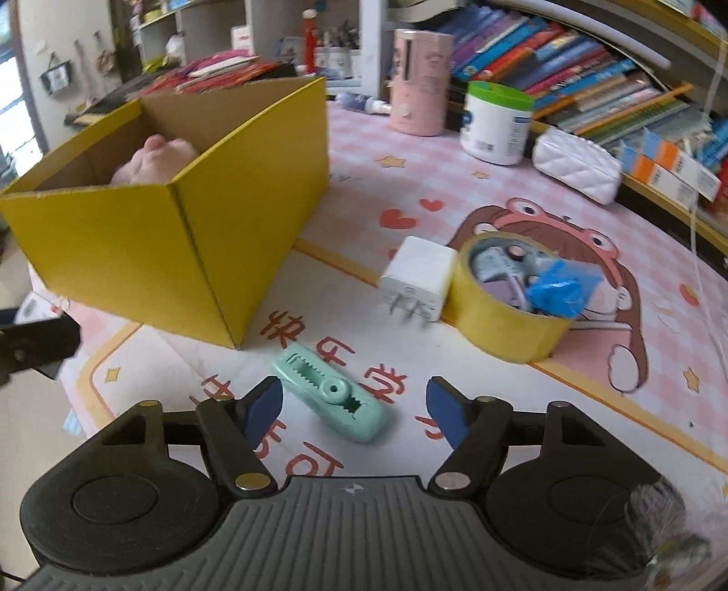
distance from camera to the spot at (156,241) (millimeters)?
146 millimeters.
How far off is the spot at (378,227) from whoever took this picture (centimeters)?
30 centimeters.
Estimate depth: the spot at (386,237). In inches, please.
11 inches.
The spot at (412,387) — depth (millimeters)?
194 millimeters.
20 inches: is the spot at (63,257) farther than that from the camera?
No.
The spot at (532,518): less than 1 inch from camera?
No.
